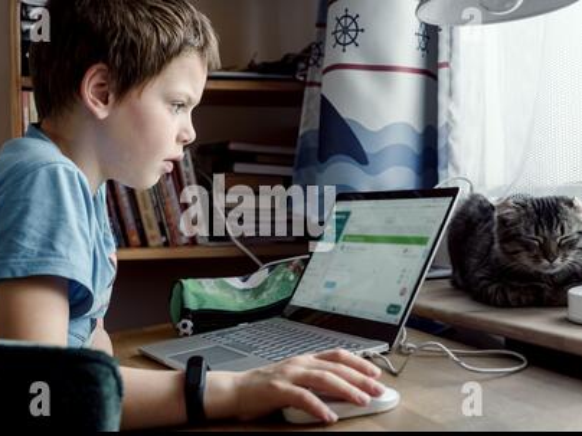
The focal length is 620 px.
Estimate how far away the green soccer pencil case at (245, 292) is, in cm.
99.5
